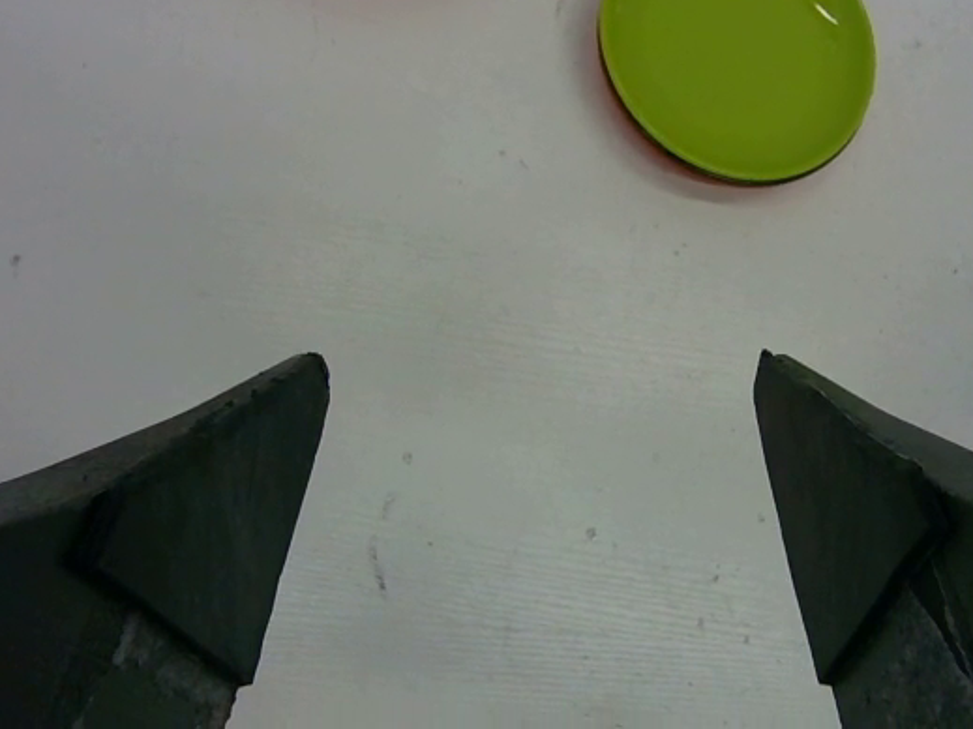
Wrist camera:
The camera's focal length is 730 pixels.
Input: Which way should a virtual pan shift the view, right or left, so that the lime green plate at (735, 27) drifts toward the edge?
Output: left
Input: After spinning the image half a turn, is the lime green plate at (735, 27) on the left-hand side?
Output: yes
